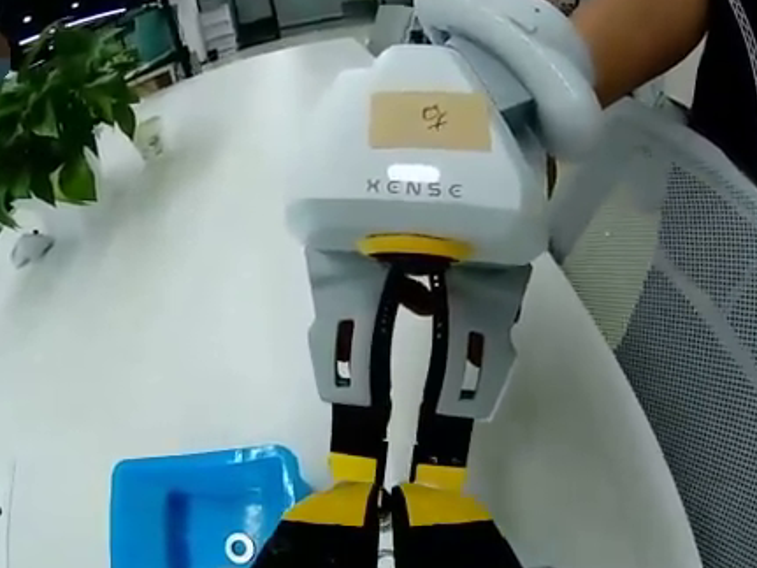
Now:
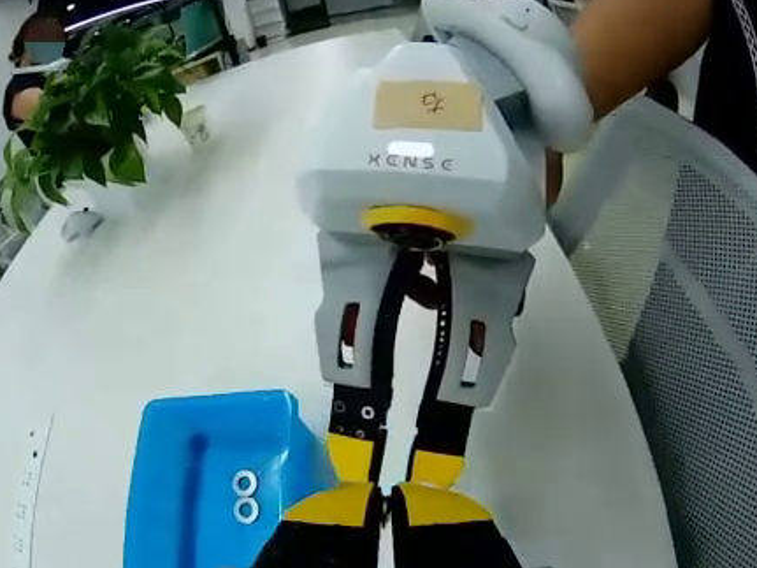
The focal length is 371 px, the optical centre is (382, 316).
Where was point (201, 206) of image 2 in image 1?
[157, 225]
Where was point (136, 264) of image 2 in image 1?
[90, 292]
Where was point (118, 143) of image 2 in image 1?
[68, 157]
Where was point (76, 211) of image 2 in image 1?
[25, 234]
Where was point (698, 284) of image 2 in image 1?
[697, 285]
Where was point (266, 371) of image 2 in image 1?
[247, 415]
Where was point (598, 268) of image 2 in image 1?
[588, 270]
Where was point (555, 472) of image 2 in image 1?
[579, 493]
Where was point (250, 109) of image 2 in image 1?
[204, 122]
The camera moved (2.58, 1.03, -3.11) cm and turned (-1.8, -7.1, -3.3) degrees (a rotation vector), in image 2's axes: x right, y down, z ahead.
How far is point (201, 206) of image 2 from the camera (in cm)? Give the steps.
Same point in image 1: (157, 225)
Lens distortion: too large to triangulate
Depth by eye: about 48.0 cm
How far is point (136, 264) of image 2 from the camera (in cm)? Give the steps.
Same point in image 1: (90, 292)
Lens distortion: too large to triangulate
Depth by eye: about 42.7 cm
